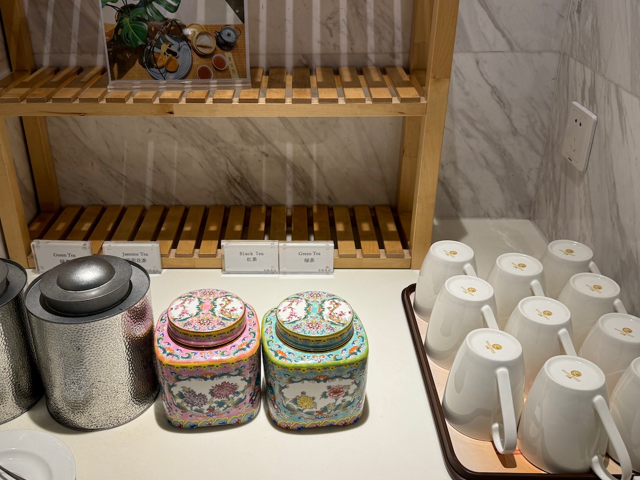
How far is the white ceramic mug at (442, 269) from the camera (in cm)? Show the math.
Opposite edges: (413, 309), (473, 251)
Actual size ≈ 14.1 cm
Size in the image = √((473 - 413)² + (309 - 251)²) = 83 px
Focal length ≈ 660 px
Distance from the camera = focal length · actual size / size in the image = 660 · 14.1 / 83 = 112.1 cm
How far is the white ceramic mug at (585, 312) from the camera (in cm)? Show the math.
Opposite edges: (603, 275), (578, 349)
Actual size ≈ 11.9 cm
Size in the image = √((603 - 578)² + (349 - 275)²) = 78 px
Distance from the camera = focal length · actual size / size in the image = 660 · 11.9 / 78 = 100.7 cm
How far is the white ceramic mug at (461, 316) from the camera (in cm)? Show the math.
Opposite edges: (450, 277), (449, 368)
Actual size ≈ 14.0 cm
Size in the image = √((450 - 449)² + (368 - 277)²) = 91 px
Distance from the camera = focal length · actual size / size in the image = 660 · 14.0 / 91 = 101.5 cm
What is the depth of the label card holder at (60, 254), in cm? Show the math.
Opposite edges: (34, 257), (90, 243)
Actual size ≈ 11.4 cm
Size in the image = √((90 - 34)² + (257 - 243)²) = 58 px
Distance from the camera = focal length · actual size / size in the image = 660 · 11.4 / 58 = 129.7 cm
